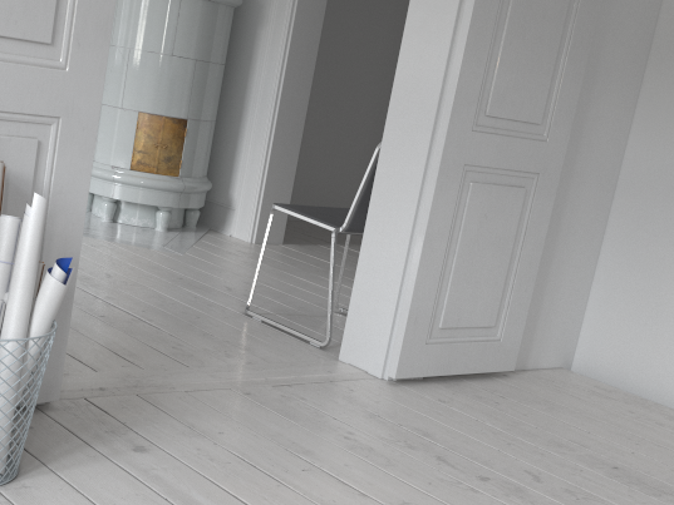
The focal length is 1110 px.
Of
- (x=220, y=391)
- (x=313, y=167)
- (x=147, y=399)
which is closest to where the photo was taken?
(x=147, y=399)

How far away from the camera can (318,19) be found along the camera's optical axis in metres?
6.22

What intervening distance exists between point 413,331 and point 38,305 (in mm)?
1691

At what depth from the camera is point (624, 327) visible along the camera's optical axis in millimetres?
4500

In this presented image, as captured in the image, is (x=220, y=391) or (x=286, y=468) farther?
(x=220, y=391)

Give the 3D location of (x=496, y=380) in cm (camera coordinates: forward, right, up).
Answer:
(418, 59, -48)

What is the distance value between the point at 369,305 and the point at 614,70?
1333 millimetres

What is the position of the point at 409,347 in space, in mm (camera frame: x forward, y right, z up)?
(3820, 246, -326)

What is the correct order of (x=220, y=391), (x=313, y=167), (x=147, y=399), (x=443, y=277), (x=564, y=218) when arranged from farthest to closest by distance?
(x=313, y=167)
(x=564, y=218)
(x=443, y=277)
(x=220, y=391)
(x=147, y=399)

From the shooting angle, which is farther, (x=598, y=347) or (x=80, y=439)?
(x=598, y=347)

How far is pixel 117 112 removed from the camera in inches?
234

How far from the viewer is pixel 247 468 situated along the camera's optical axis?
276 centimetres

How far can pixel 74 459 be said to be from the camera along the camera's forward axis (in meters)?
2.58

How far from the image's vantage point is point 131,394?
3148mm

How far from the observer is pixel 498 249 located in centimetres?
402

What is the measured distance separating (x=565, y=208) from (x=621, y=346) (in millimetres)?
614

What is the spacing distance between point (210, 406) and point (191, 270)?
204 centimetres

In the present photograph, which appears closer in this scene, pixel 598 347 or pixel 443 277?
pixel 443 277

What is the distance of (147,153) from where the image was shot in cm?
595

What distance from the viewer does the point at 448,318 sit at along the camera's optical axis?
3925 mm

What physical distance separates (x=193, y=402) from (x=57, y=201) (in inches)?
30.7

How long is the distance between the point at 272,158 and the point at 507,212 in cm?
245

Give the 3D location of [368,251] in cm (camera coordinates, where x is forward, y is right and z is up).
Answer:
(393, 11, 0)
